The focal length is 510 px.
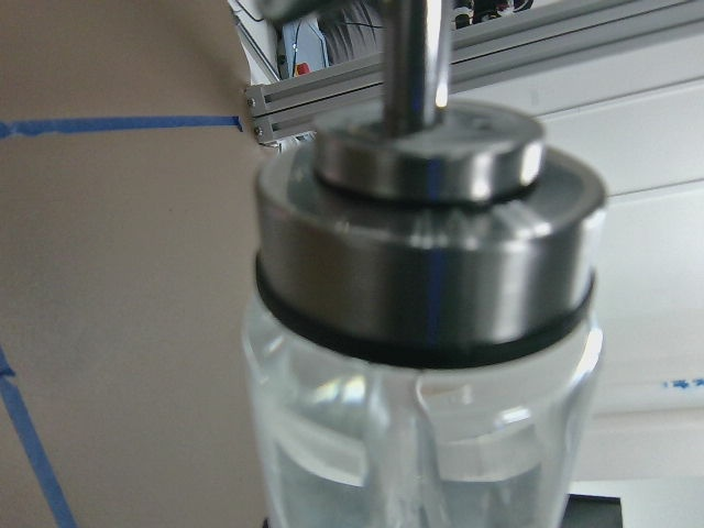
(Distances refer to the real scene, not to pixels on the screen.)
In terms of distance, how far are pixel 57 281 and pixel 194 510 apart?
20.8cm

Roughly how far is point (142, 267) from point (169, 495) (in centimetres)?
17.0

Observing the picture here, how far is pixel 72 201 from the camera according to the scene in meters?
0.33

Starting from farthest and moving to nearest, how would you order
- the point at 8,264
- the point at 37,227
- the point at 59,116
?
the point at 59,116 > the point at 37,227 > the point at 8,264

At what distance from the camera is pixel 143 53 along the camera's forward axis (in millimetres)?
427

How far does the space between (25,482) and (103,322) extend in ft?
0.34

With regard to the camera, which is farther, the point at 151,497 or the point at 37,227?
the point at 151,497

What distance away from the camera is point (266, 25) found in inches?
36.20

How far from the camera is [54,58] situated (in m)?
0.34

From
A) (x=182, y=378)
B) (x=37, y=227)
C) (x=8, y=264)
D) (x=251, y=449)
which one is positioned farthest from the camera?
(x=251, y=449)

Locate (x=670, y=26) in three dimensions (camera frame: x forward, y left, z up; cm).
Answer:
(46.6, -29.2, 21.7)

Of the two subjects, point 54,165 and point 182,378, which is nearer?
point 54,165

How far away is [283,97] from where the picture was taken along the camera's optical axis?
1.875ft

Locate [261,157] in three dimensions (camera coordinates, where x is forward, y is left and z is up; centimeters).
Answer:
(60.3, 10.9, 12.4)

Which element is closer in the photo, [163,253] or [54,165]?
[54,165]

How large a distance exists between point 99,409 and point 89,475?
0.130ft

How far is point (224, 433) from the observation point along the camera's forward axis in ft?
1.48

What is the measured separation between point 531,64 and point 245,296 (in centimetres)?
36.9

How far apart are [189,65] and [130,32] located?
0.08 meters

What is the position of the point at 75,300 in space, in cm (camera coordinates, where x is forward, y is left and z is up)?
(32.4, 17.7, -2.5)

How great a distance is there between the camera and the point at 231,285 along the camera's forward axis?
0.50 meters

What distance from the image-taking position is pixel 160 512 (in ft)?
1.19

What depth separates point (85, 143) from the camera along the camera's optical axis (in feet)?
1.16
